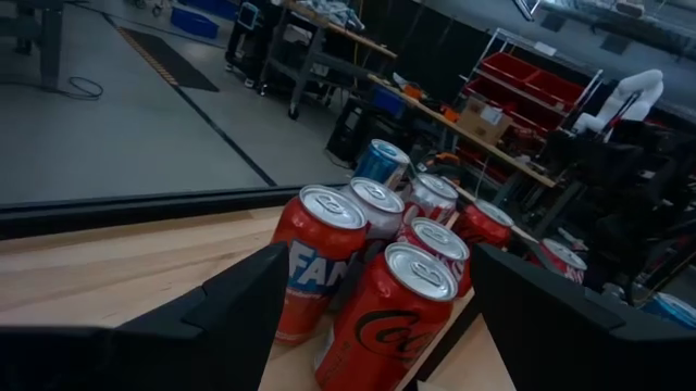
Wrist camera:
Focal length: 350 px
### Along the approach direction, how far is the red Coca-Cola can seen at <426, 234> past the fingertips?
17.2 cm

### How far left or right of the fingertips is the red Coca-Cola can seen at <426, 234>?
5.3 cm to the right

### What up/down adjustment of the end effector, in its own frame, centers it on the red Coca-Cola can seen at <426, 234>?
7.3 cm down

